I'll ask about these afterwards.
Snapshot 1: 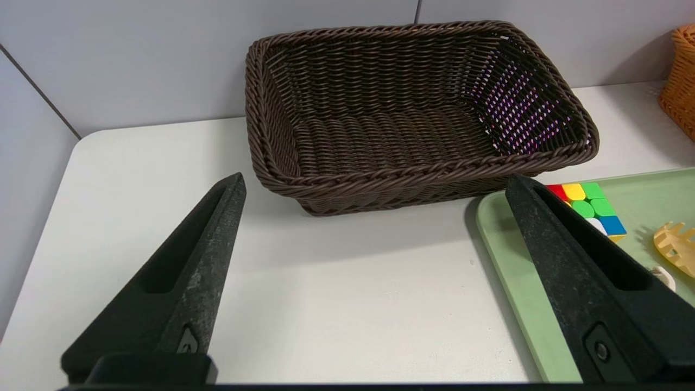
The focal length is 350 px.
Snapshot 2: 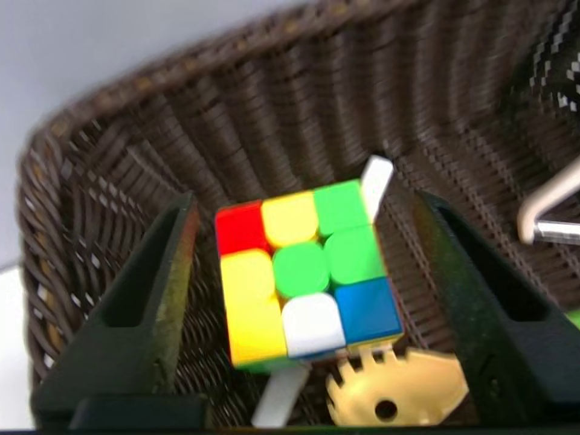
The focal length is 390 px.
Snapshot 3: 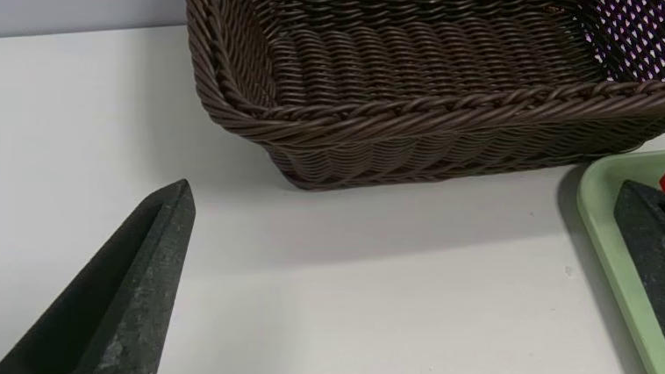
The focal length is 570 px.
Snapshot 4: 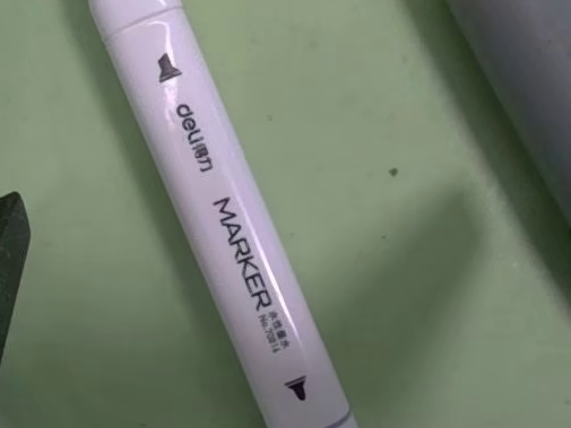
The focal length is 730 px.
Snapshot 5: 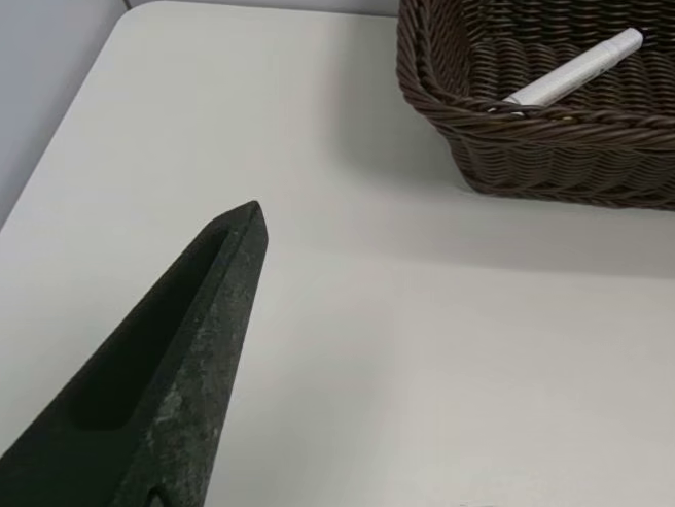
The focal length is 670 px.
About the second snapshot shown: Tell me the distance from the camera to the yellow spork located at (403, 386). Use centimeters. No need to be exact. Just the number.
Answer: 16
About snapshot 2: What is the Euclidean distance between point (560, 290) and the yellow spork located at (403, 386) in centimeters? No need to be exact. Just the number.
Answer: 9
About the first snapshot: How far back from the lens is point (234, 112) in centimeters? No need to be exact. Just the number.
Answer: 44
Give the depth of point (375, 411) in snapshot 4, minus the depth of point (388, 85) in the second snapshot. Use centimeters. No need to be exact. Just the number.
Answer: -3
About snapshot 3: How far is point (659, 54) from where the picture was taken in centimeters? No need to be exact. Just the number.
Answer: 35
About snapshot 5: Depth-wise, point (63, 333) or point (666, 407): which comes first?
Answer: point (666, 407)
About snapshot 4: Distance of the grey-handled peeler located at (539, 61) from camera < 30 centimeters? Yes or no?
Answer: yes
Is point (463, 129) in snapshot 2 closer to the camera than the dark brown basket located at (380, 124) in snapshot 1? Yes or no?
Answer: yes
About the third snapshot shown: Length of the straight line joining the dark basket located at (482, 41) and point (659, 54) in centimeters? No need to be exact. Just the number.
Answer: 11
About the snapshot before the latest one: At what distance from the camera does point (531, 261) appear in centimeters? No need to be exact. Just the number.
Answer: 15
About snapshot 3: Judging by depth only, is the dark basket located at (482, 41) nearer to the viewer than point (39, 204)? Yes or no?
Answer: no
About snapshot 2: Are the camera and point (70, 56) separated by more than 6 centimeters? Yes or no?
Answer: yes
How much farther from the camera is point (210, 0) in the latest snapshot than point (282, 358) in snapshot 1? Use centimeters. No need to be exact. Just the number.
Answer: 23
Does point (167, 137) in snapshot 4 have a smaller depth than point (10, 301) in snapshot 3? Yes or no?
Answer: yes
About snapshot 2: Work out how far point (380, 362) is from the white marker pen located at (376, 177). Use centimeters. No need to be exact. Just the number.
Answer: 9
